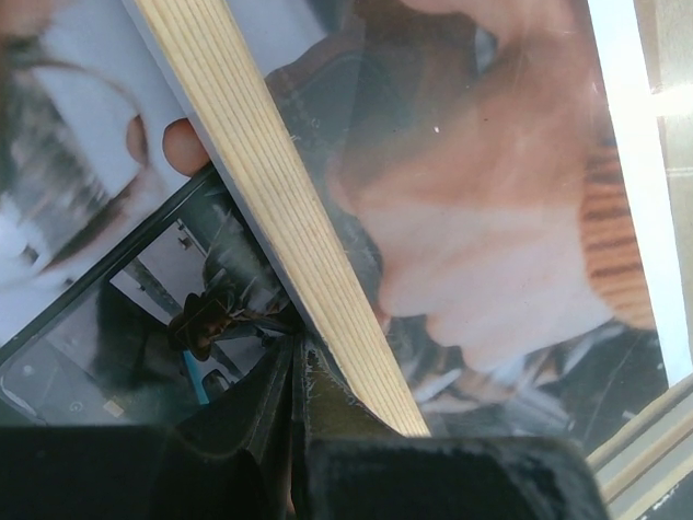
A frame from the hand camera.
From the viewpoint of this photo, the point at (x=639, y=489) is 26.9cm away.
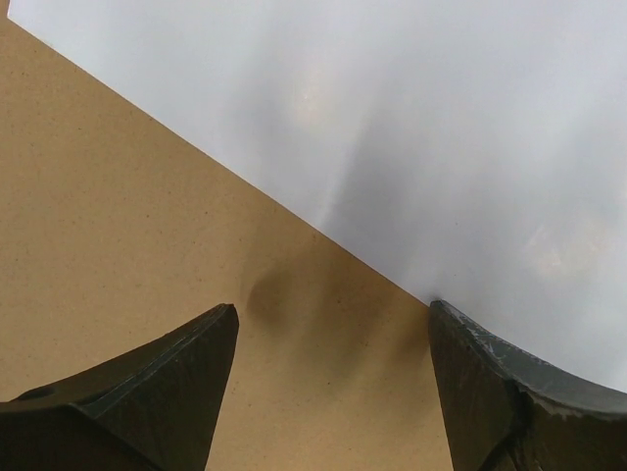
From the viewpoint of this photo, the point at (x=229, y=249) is 15.9cm away.
